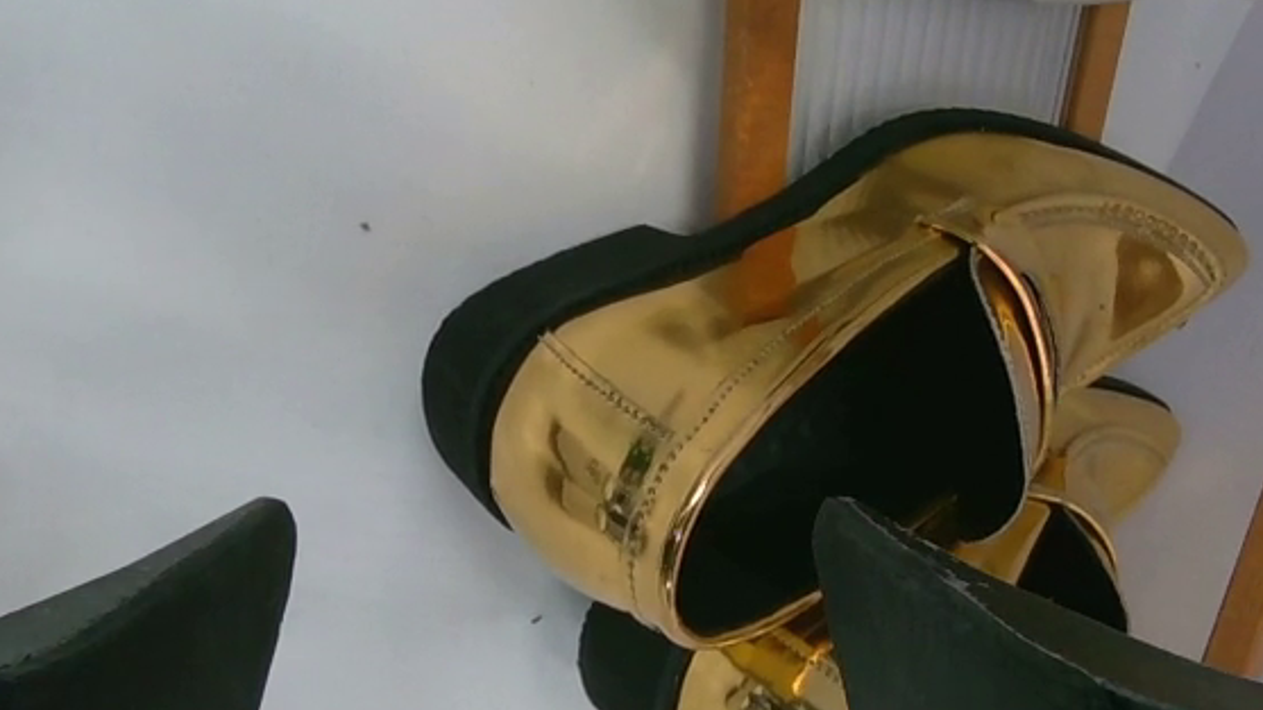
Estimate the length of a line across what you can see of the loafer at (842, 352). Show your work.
True span: about 9.7 cm
Endpoints: (777, 195), (911, 517)
Span in the image = sqrt((911 - 777)^2 + (517 - 195)^2) = 349 px
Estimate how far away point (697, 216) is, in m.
0.270
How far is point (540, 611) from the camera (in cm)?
29.2
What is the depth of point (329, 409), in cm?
22.7
